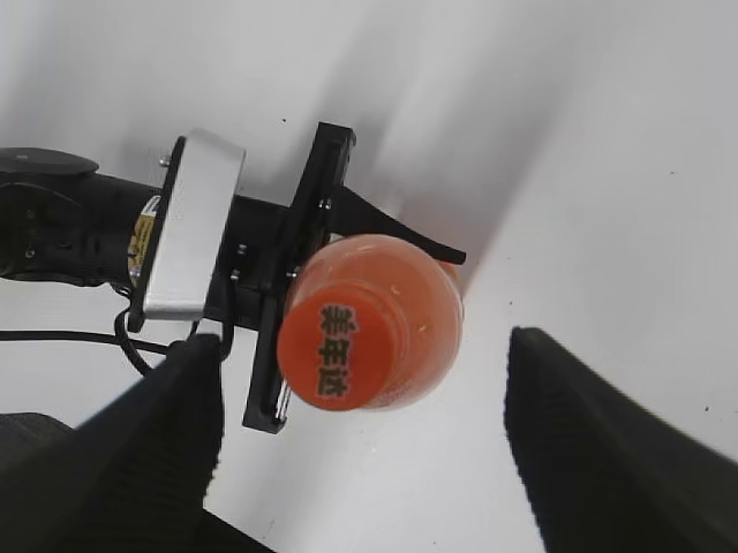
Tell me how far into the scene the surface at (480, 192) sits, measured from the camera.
~14.0 inches.
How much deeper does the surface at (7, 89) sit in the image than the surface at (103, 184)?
~4.9 inches.
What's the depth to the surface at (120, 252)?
~11.1 inches.
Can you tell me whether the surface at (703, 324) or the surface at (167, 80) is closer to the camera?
The surface at (703, 324).
